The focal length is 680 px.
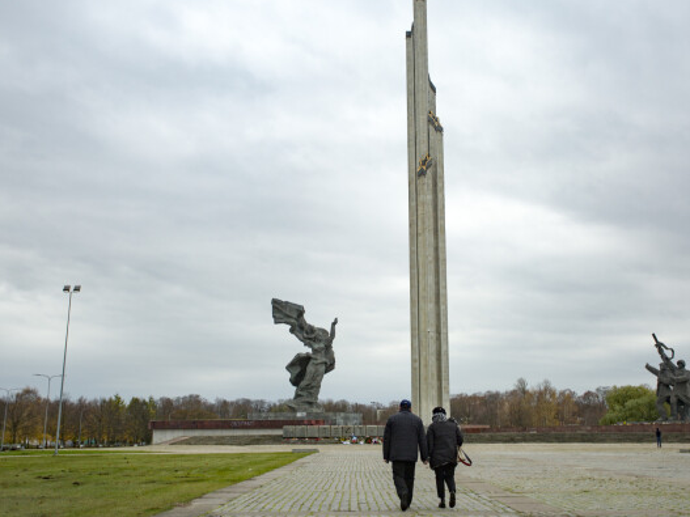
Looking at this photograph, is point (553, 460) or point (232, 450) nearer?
point (553, 460)

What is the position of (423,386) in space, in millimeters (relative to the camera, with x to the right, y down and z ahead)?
(5067, 8236, 43709)

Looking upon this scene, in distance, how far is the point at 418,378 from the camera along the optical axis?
44.3 m

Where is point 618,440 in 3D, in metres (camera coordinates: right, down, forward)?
(15.12, 10.06, 37.15)

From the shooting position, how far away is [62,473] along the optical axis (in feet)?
56.0

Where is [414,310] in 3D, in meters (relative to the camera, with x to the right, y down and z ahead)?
(4.66, 3.50, 45.36)

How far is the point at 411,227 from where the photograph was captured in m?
47.1

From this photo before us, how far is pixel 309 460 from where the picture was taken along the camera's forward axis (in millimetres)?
22679

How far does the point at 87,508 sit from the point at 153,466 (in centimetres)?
953

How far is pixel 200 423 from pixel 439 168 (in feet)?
77.1

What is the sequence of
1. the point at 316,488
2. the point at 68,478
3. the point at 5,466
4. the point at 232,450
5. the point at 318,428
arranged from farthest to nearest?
the point at 318,428 > the point at 232,450 > the point at 5,466 > the point at 68,478 > the point at 316,488

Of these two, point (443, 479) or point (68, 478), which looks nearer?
point (443, 479)

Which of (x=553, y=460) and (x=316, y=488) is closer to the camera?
(x=316, y=488)

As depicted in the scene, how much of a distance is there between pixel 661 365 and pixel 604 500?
1313 inches

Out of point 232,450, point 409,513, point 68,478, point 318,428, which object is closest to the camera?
point 409,513

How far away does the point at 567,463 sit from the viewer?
1871 cm

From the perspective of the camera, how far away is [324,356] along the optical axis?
44889 millimetres

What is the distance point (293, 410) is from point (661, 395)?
22522 mm

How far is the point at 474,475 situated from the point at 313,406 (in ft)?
101

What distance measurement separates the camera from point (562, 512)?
8.29 meters

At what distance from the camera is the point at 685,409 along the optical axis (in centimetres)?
3858

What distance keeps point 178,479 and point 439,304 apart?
3355 cm

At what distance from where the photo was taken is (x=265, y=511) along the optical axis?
8744 millimetres
